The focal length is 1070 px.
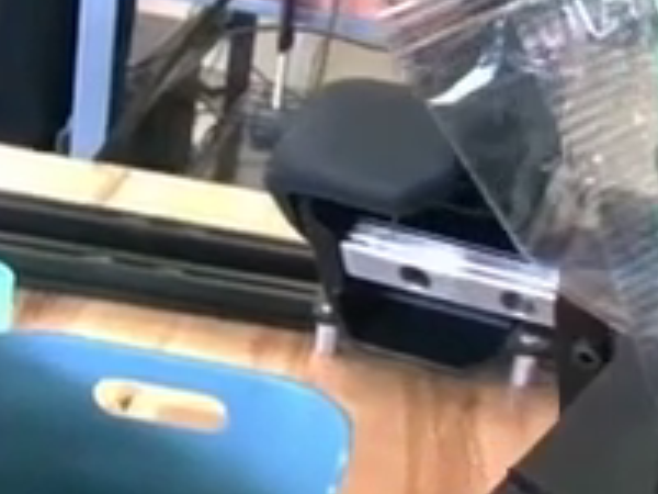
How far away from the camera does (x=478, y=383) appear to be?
22.71 inches

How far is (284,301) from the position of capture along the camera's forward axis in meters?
0.606

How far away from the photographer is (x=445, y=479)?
0.496 m

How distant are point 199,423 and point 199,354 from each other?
15.8cm

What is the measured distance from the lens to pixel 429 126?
0.604 feet

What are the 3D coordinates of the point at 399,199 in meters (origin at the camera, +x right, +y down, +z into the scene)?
(0.012, -0.008, 0.177)

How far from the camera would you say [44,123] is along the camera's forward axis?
5.962ft

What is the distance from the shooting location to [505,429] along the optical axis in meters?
0.538

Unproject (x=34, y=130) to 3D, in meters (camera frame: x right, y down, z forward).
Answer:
(-0.435, -0.182, 1.820)

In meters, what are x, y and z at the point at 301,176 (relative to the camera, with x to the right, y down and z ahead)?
(-0.004, -0.012, 0.184)

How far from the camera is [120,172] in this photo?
77.4 cm

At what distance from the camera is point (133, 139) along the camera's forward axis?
1928mm

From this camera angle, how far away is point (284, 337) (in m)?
0.597
